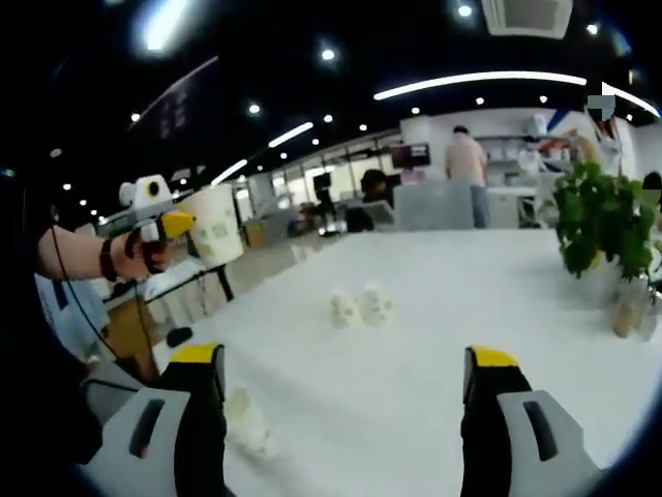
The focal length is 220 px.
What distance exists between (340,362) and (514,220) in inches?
111.08

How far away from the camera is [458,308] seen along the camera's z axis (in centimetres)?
42.9

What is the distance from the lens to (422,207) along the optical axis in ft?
3.639

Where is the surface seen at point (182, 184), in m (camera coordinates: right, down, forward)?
(-4.594, -1.934, 4.884)

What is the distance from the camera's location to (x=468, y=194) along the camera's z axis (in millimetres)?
956

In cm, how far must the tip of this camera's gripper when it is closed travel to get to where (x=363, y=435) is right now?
19.9

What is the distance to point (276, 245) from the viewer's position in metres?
5.389

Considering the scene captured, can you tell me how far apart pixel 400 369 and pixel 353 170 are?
6.031 metres

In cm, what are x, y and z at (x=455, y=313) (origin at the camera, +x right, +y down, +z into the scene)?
(24.4, 13.2, 41.5)

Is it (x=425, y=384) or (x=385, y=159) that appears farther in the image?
(x=385, y=159)

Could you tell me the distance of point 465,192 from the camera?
961 millimetres

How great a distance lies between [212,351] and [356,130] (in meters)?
6.128

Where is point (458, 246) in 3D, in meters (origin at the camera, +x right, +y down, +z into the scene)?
(0.458, -0.020, 0.779)

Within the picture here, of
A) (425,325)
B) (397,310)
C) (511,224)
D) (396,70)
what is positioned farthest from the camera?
(396,70)

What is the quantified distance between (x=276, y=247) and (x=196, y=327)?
15.759 ft

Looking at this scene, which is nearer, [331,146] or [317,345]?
[317,345]

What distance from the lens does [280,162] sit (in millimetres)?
5693

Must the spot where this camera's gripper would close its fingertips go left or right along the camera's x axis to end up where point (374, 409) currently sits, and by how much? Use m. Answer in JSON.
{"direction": "right", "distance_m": 0.035}

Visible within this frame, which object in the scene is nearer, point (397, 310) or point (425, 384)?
point (425, 384)

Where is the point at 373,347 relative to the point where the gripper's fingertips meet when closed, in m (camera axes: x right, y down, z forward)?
(0.049, 0.124, 0.256)

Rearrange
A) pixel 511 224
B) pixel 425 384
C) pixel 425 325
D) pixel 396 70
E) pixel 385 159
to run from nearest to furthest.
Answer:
1. pixel 425 384
2. pixel 425 325
3. pixel 511 224
4. pixel 396 70
5. pixel 385 159

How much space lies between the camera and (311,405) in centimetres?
27.3

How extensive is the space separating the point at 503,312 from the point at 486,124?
5.148 meters

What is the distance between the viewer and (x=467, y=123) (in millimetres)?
3753

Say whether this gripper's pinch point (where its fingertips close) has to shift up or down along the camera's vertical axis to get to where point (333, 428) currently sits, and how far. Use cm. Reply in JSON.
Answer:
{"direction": "down", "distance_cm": 18.4}

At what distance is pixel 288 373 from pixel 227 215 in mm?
297

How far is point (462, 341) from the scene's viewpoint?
0.332 meters
